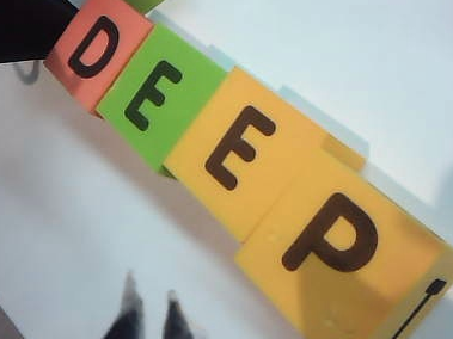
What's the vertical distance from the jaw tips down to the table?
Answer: 14.1cm
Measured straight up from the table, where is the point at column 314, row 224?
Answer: 5.0cm
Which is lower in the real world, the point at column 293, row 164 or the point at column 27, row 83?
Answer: the point at column 27, row 83
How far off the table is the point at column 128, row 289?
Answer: 0.0cm
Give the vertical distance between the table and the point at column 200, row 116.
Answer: 5.0cm
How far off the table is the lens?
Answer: 22.4cm
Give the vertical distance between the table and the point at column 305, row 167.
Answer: 5.0cm
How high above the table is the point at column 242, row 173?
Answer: 5.0cm
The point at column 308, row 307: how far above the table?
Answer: 5.0cm
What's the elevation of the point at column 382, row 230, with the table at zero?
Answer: 5.0cm
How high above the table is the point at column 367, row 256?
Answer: 5.0cm
